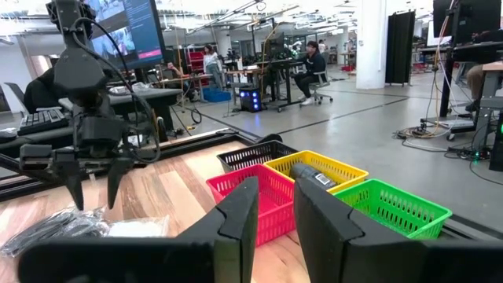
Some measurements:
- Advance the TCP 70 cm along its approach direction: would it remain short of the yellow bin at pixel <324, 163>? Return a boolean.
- False
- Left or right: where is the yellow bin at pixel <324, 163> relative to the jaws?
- Right.
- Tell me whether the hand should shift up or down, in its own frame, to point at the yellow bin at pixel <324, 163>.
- Down.
